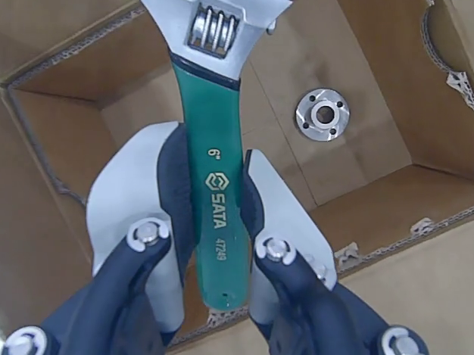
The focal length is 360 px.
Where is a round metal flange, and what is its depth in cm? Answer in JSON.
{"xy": [323, 115], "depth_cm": 39.8}
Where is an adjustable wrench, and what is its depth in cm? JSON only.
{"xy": [200, 5], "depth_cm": 10.0}
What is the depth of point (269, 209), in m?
0.103
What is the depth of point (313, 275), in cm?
8.7
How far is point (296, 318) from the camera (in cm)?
7.9
